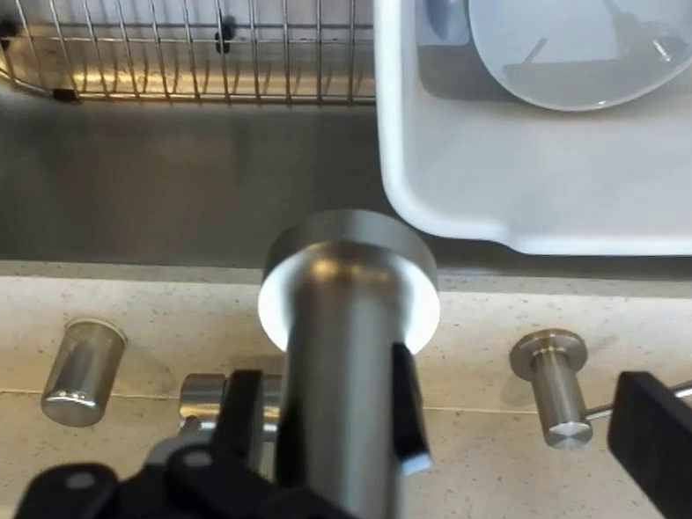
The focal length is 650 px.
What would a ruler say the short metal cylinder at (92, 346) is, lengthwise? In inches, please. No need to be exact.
Somewhere around 3 inches.

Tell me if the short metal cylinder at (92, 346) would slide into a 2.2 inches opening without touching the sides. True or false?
true

